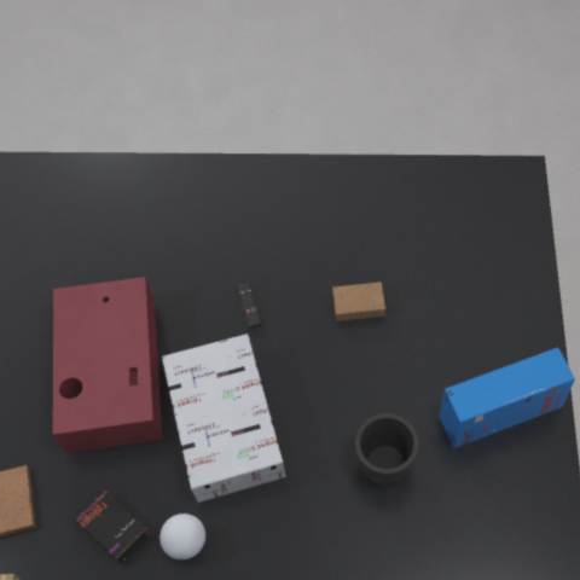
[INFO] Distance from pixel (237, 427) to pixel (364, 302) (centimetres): 18.9
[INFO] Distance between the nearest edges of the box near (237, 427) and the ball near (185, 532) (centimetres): 1.8
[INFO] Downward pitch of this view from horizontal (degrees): 60
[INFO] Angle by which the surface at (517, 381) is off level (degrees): 0
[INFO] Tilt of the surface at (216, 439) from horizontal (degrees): 0
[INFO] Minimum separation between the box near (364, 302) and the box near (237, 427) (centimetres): 9.2
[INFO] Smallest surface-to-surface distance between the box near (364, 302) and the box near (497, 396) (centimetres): 12.3
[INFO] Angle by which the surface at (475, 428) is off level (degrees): 90
